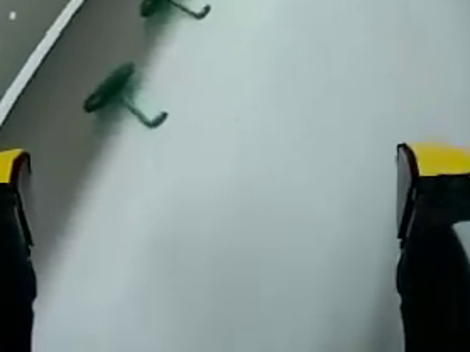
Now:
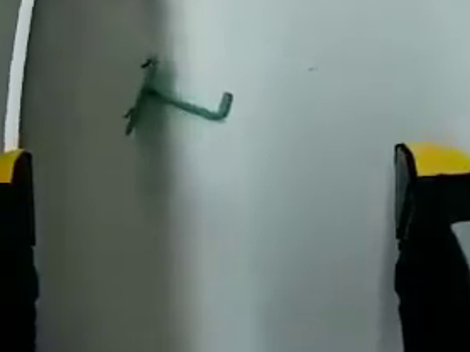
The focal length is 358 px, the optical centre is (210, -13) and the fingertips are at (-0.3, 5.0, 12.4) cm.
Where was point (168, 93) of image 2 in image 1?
[128, 98]
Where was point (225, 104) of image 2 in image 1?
[159, 118]
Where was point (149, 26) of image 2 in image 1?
[139, 51]
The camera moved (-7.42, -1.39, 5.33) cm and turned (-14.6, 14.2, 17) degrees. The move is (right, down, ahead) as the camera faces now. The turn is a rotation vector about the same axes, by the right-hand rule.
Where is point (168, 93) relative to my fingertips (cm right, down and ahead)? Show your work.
In image 1: (128, 98)
Lens distortion: small
Corrected for the turn = (128, 98) rotated by (14.6, -14.2, -17) degrees = (60, 42)
Parallax in x = 60 - 168 = -108 px
Pixels from centre = 60 - 210 = -150 px
Depth = (focal length * move right - pixels from centre * move ahead) / parallax = (358 * (-7.42) - (-150) * 5.33) / (-108) = (-2656.36 - (-799.5)) / (-108) = -1856.86 / (-108) = 17.2 cm
Right of the camera: about -2.1 cm
Down from the camera: about 5.3 cm
Offset = (right, down, depth) - fingertips = (-2.1, 5.3, 17.2) - (-0.3, 5.0, 12.4) = (-1.8, 0.3, 4.8) cm
If I closed now, would that point be between the fingertips? no
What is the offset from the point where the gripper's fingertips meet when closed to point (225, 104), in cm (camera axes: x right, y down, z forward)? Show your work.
In image 1: (159, 118)
Lens distortion: small
Corrected for the turn = (159, 118) rotated by (14.6, -14.2, -17) degrees = (99, 49)
Parallax in x = 99 - 225 = -126 px
Pixels from centre = 99 - 210 = -111 px
Depth = (focal length * move right - pixels from centre * move ahead) / parallax = (358 * (-7.42) - (-111) * 5.33) / (-126) = (-2656.36 - (-591.63)) / (-126) = -2064.73 / (-126) = 16.4 cm
Right of the camera: about 0.7 cm
Down from the camera: about 5.6 cm
Offset = (right, down, depth) - fingertips = (0.7, 5.6, 16.4) - (-0.3, 5.0, 12.4) = (1.0, 0.6, 4.0) cm
If I closed now, would that point be between the fingertips? no
